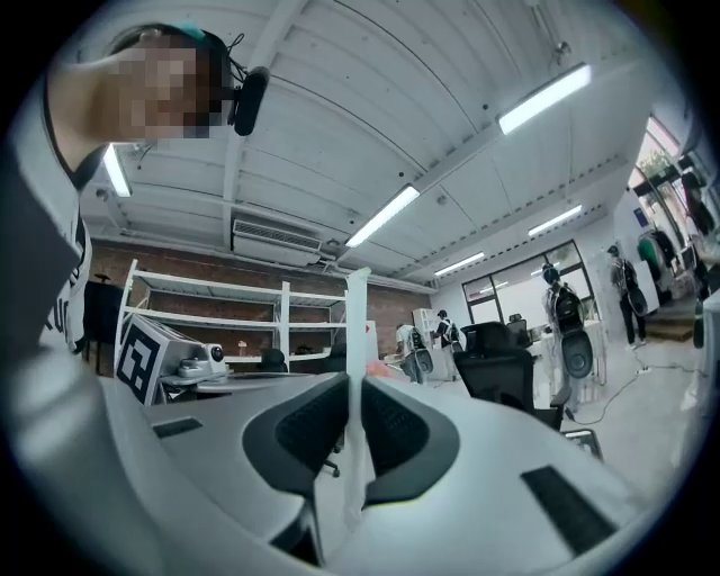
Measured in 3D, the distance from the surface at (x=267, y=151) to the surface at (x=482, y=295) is 5.55 m.
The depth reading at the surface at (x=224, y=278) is 2.17 m.
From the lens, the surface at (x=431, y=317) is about 4.54 m away.
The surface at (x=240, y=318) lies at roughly 2.15 m from the camera.
